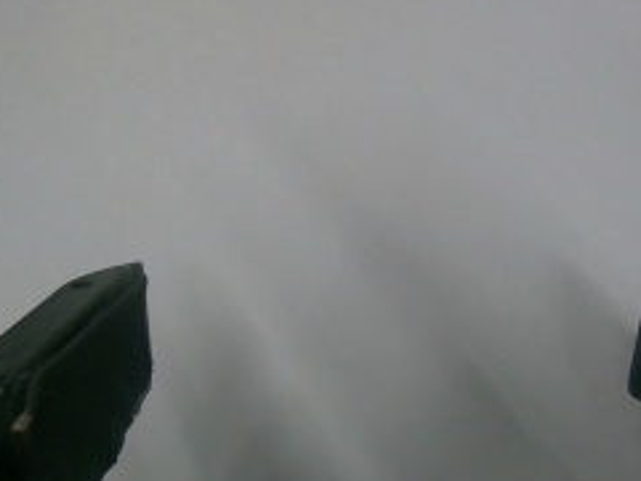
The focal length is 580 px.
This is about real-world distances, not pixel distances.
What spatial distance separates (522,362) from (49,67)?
0.160 m

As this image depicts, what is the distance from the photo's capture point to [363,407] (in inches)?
4.92

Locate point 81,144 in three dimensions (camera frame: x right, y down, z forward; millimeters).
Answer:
(-67, -27, 164)

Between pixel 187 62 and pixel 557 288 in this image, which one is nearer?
pixel 557 288

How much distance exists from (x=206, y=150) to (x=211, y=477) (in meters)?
0.086

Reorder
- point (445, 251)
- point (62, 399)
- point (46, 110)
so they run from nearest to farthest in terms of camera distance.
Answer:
point (62, 399)
point (445, 251)
point (46, 110)

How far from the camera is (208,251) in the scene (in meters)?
0.146

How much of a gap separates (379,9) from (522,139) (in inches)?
2.56

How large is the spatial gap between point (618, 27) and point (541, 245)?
3.34 inches

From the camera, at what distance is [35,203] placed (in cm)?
15.5

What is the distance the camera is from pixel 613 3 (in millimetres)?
184

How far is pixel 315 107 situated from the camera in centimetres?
16.7

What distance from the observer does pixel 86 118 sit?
0.553ft

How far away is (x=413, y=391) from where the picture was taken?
0.126m

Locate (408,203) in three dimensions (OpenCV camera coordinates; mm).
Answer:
(23, -10, 151)

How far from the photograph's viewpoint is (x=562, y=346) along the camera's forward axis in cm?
13.0

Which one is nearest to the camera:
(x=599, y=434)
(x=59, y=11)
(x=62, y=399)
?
(x=62, y=399)

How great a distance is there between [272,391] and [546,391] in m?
0.061

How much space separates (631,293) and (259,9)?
138 mm

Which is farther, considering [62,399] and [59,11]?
[59,11]

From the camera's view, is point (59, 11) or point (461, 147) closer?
point (461, 147)

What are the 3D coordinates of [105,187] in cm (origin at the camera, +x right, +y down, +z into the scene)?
(-5.8, -1.4, 15.6)

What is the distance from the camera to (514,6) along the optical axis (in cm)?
18.5
